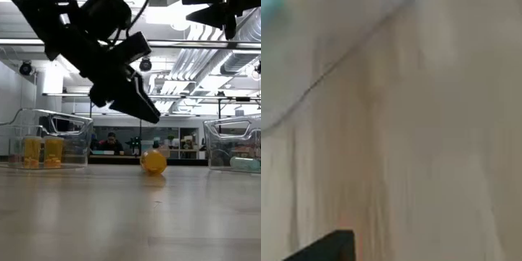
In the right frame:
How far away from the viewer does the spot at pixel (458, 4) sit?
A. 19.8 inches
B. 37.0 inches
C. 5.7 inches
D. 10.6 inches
D.

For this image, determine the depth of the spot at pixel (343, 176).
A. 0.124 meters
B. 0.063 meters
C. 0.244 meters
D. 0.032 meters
C.

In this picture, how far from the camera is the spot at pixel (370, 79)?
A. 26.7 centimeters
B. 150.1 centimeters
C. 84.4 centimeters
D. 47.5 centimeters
A.

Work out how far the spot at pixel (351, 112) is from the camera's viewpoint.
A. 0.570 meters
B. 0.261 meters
B.

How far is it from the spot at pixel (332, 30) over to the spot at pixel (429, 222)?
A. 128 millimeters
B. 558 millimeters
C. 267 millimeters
A.

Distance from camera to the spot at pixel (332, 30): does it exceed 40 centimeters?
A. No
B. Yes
A.

